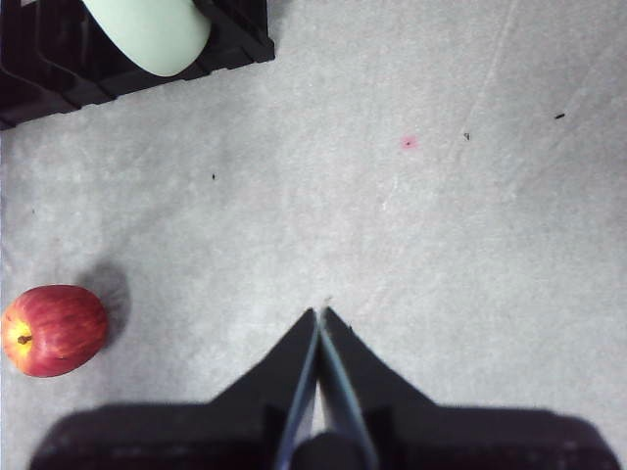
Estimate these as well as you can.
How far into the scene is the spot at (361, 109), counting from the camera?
About 12.4 inches
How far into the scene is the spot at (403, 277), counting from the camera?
About 11.6 inches
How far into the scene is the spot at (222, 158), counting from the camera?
About 14.1 inches
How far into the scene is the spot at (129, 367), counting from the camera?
About 14.9 inches
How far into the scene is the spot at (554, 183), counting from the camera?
About 10.4 inches
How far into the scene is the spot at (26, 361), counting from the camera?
About 13.4 inches
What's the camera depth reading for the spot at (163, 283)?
About 14.7 inches
